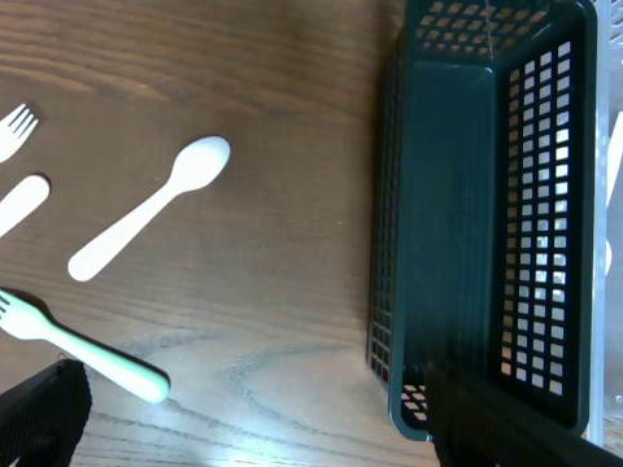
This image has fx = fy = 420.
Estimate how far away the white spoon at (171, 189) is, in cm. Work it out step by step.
Real size ≈ 15.8 cm
Opposite edges: (79, 279), (224, 139)
Size in pixels = √((224 − 79)² + (279 − 139)²) = 202 px
Depth = focal length × real size ÷ size in pixels = 420 × 15.8 ÷ 202 = 32.9 cm
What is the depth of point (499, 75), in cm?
35.1
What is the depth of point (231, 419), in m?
0.333
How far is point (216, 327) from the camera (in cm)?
33.5
